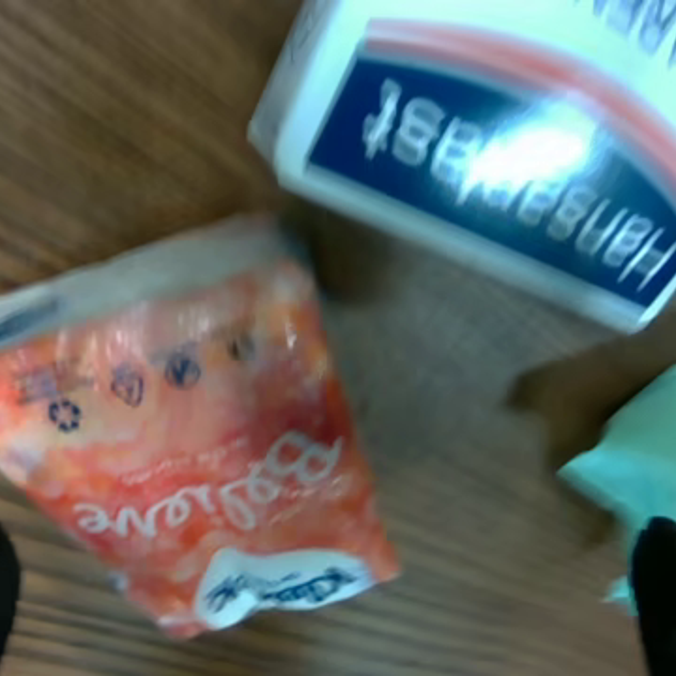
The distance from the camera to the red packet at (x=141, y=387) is 8.3 centimeters.
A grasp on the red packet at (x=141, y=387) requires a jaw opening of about 4.9 centimeters.
